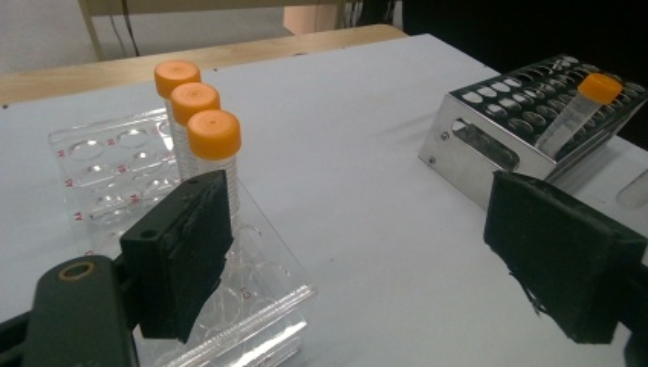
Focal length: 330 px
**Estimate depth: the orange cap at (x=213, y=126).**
Roughly 5.2 inches.

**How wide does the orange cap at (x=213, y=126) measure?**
About 0.8 inches, judging by the image.

